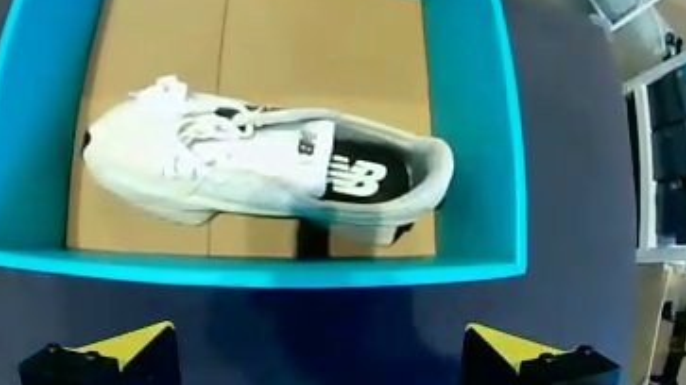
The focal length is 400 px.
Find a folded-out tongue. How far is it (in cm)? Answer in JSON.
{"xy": [291, 151], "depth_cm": 25.7}
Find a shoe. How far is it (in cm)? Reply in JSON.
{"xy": [184, 155], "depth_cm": 26.4}
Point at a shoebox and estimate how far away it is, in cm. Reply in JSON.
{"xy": [301, 44], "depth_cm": 37.6}
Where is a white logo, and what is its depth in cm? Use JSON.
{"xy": [356, 180], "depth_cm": 31.9}
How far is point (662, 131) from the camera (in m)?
1.169
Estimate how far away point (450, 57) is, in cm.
33.9
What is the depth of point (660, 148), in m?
1.176
